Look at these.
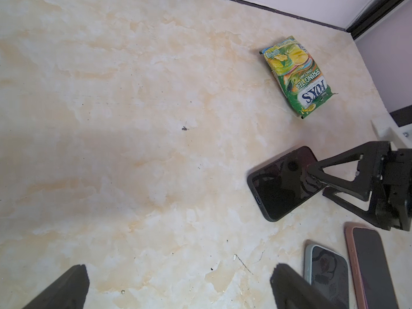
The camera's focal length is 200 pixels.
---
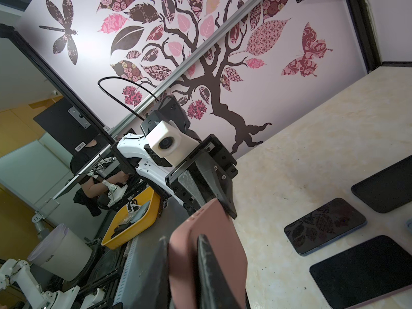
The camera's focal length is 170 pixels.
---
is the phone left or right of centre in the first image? right
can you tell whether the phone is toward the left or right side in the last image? right
